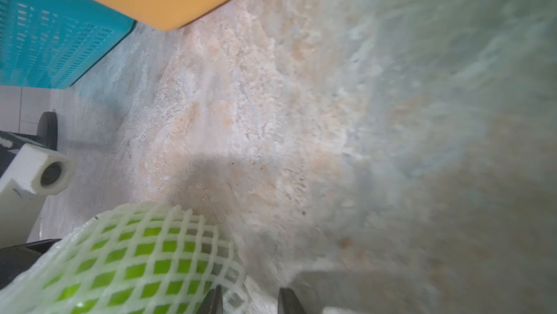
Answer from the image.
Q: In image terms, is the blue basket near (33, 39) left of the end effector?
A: yes
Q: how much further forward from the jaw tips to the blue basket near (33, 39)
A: Approx. 16.3 cm.
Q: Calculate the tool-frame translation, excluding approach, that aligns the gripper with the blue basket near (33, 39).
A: 19.8 cm left; 10.2 cm up.
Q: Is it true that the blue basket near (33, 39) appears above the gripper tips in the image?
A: Yes.
